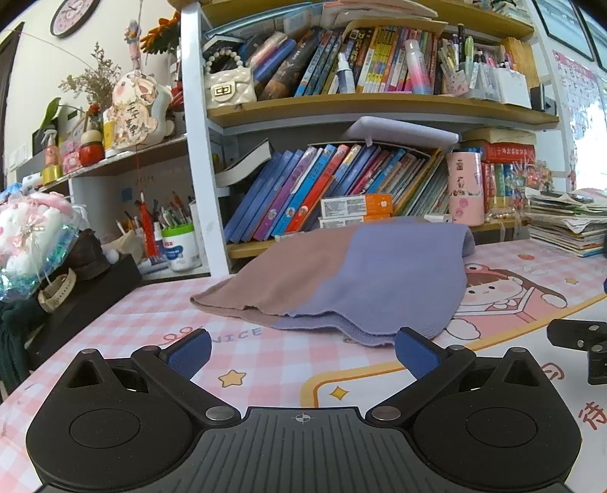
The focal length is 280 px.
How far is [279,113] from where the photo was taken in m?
0.547

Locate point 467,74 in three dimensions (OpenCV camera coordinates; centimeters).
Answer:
(36.1, -41.4, 44.7)

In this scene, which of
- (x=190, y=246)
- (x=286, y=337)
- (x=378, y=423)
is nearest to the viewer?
(x=378, y=423)

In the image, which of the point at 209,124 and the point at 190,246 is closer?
the point at 209,124

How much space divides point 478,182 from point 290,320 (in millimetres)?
498

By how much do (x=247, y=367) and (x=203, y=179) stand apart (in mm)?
381

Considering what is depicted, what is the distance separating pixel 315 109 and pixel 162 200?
490 mm

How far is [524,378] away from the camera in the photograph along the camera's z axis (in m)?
0.064

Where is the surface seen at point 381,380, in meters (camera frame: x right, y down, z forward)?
(0.063, 0.097, 0.212)

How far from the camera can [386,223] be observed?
493 mm

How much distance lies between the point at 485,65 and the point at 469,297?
0.548 metres

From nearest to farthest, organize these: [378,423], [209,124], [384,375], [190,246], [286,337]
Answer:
[378,423], [384,375], [286,337], [209,124], [190,246]

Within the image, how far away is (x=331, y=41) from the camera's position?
0.506 m

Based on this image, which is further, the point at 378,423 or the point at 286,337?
the point at 286,337

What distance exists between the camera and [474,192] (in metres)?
0.520

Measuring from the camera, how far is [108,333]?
1.099 ft

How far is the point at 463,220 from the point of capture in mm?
548

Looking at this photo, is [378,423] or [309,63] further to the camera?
[309,63]

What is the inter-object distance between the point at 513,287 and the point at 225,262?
50.3 cm

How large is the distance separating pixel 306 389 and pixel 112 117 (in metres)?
0.648

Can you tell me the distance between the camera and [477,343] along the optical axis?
0.230 m

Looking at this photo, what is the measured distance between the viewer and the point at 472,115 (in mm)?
563

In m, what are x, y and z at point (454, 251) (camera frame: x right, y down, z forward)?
(0.236, -0.015, 0.403)
